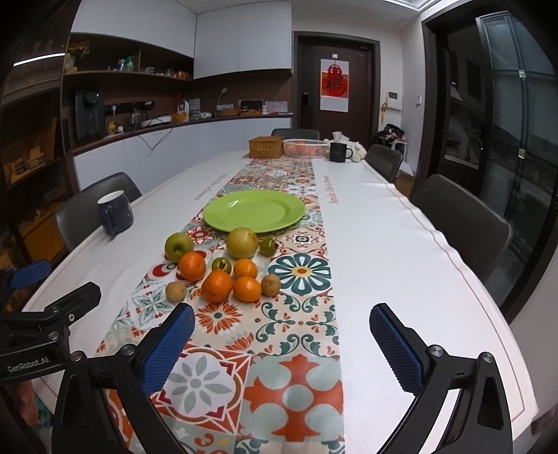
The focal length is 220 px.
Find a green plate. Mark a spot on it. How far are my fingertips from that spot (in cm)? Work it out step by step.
Where the fingertips would meet: at (284, 299), depth ≈ 12.9 cm
Green plate: at (262, 212), depth ≈ 46.8 cm
Ahead = object depth - fingertip depth = 46.8 - 12.9 = 33.9 cm
Right of the fingertips ≈ -4.4 cm
Down from the fingertips ≈ -9.8 cm
Distance = √(ahead² + right² + down²) = √(33.9² + (-4.4)² + (-9.8)²) = 35.6 cm
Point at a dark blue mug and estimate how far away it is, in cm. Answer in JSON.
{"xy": [115, 210], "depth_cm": 38.0}
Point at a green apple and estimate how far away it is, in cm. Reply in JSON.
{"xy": [179, 243], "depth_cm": 30.3}
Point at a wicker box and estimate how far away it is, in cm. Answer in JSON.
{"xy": [262, 147], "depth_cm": 101.1}
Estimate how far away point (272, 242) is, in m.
0.337
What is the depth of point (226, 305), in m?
0.256
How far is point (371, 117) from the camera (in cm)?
202.7
